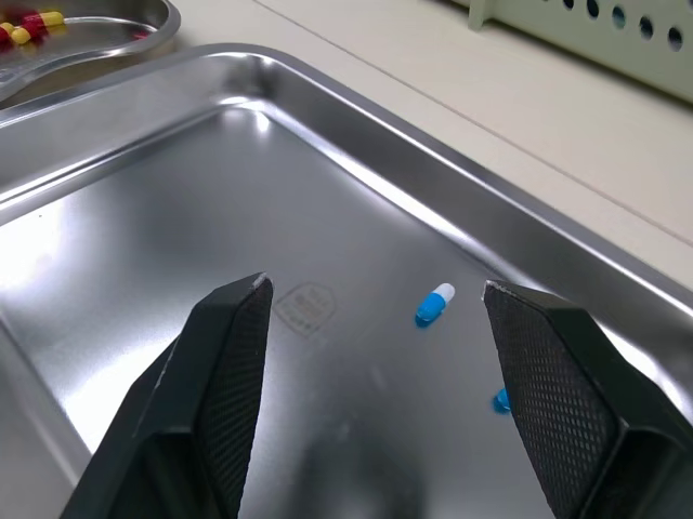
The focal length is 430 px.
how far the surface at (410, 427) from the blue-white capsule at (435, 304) 5.0 centimetres.
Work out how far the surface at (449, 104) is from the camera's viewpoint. 28.1 centimetres.
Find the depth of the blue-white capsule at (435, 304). 17.2 centimetres.
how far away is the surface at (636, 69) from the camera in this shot 29.0 centimetres.
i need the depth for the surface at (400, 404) 15.0 centimetres.
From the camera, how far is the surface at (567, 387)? 6.6 centimetres.
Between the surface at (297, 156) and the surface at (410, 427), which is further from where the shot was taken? The surface at (297, 156).
